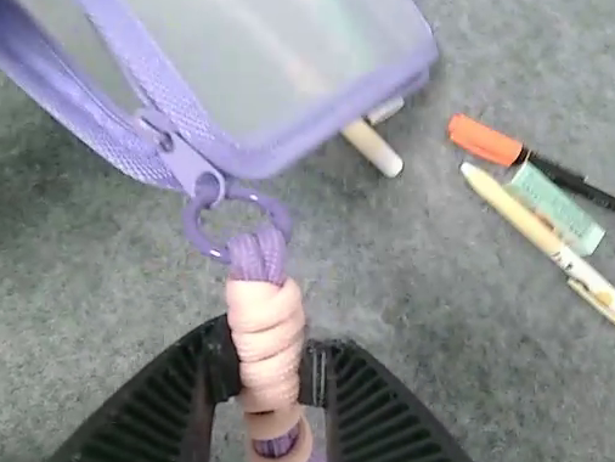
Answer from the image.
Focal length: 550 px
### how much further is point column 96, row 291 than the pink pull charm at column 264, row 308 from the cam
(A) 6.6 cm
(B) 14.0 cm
(B)

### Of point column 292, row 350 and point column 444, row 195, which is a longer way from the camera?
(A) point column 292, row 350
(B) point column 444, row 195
(B)

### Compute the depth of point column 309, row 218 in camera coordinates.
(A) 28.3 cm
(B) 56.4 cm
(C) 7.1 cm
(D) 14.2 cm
(A)

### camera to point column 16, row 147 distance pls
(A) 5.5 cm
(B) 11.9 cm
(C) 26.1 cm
(C)

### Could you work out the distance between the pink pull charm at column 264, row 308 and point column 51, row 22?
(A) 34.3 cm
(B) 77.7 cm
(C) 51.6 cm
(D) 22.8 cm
(D)

